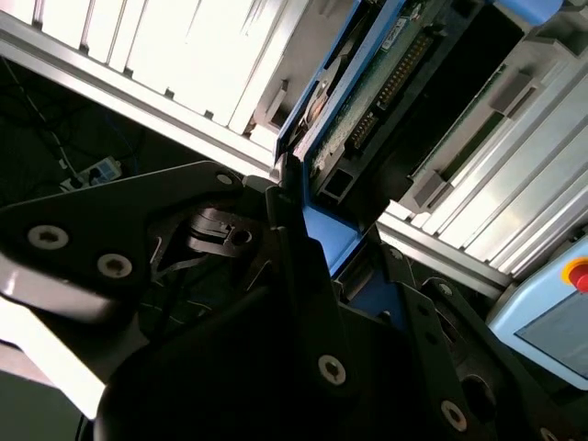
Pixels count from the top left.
What's the front-to-back distance from the disk at (367, 100) to pixel (525, 228), relative to the camera (inches)?
11 in
Which sits further from the lens, pixel (92, 51) or pixel (378, 320)?
pixel (92, 51)
Say the depth of pixel (74, 106). Measure in inches.
46 in
Need depth of pixel (20, 171) from the camera. Measure in inches.
50 in
